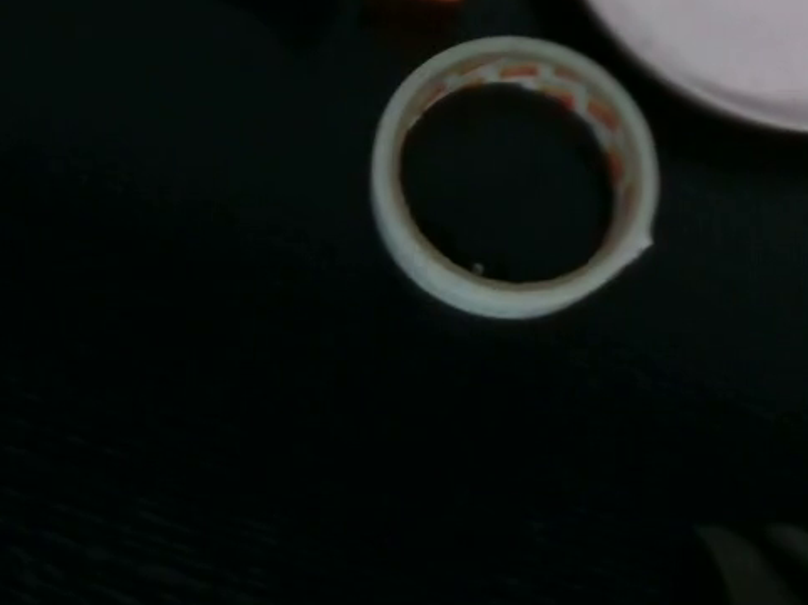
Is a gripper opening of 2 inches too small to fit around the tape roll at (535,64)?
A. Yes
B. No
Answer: A
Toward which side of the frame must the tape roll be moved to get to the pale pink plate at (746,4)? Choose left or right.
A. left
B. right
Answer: B
